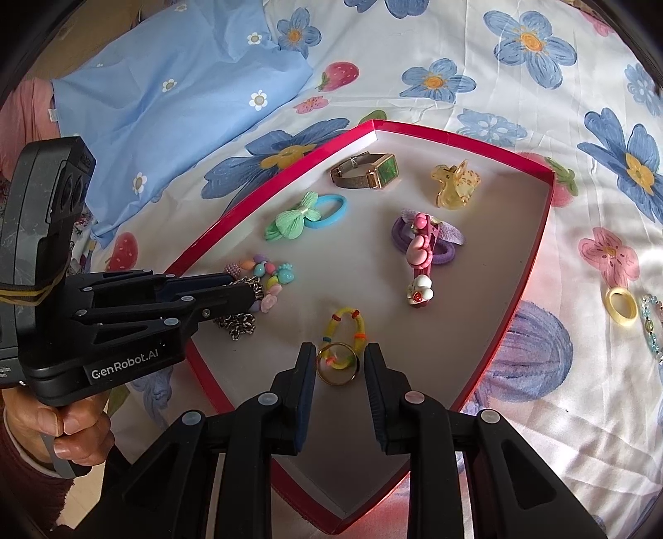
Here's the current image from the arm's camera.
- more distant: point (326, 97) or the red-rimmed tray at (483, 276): Point (326, 97).
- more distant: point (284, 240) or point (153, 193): Point (153, 193).
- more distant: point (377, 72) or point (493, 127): Point (377, 72).
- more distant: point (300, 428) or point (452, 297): Point (452, 297).
